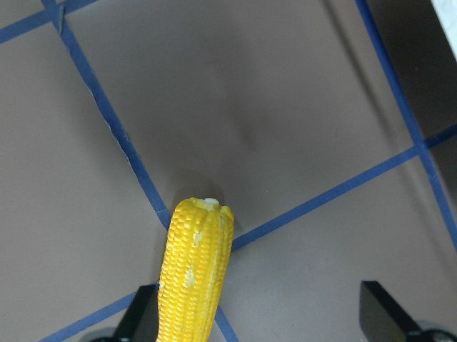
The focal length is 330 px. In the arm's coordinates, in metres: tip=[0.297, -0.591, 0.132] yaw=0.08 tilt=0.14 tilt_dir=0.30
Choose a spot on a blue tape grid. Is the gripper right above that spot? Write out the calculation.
Blue tape grid: pixel (23, 25)
Where the gripper would land: (230, 236)
Error right in the image ≈ -0.154 m
Error up in the image ≈ 0.168 m
Image right, in the arm's axes = (cos(yaw), sin(yaw)) = (cos(0.08), sin(0.08)) = (0.997, 0.080)
Image up, in the arm's axes = (-sin(yaw), cos(yaw)) = (-0.080, 0.997)
Move = error right × image right + error up × image up = -0.154 × (0.997, 0.080) + 0.168 × (-0.080, 0.997) = (-0.167, 0.155) m
New position = tip + move = (0.297, -0.591) + (-0.167, 0.155) = (0.130, -0.436) m
Distance to move = √((-0.167)² + 0.155²) = 0.228 m
Lined up (within 0.02 m)? 0.228 ≥ 0.02, so no
